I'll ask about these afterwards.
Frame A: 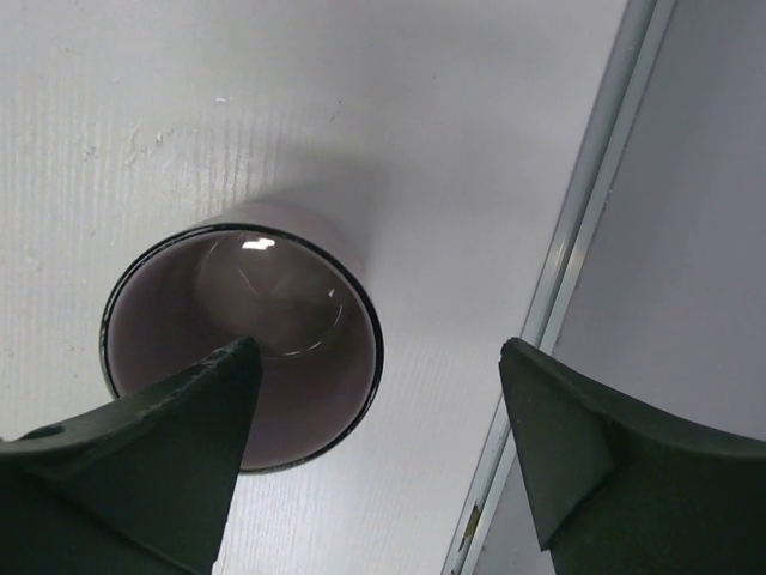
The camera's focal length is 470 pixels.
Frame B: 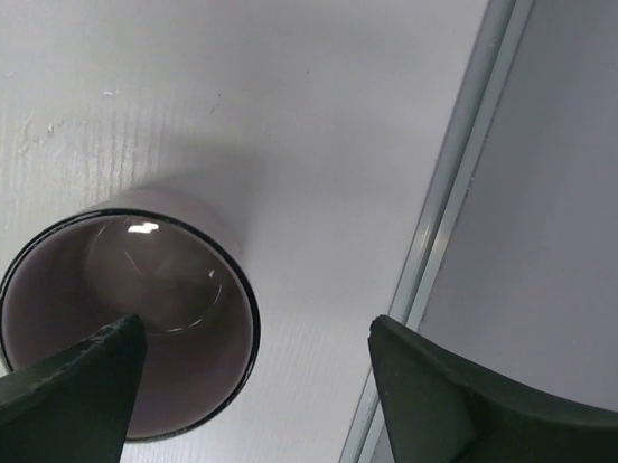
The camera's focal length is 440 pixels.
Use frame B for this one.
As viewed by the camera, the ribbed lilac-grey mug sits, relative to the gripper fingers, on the left.
